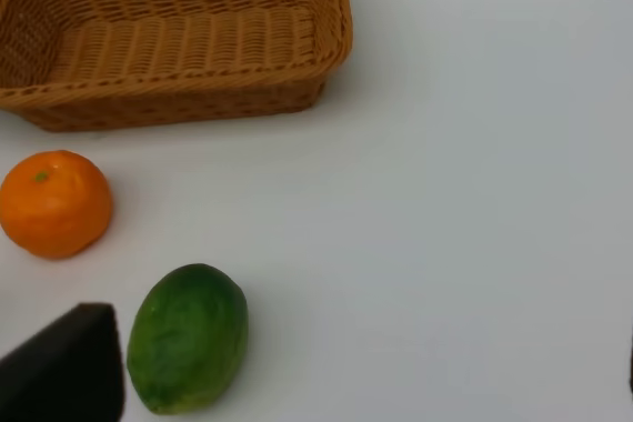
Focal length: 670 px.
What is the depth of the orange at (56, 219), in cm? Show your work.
Physical span ~ 7.1 cm
Opposite edges: (56, 151), (56, 258)
Apparent span = 258 - 151 = 107 px
Distance = focal length * physical span / apparent span = 670 * 7.1 / 107 = 44.5 cm
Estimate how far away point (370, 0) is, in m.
0.643
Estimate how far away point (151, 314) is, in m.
0.371
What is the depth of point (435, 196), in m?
0.479
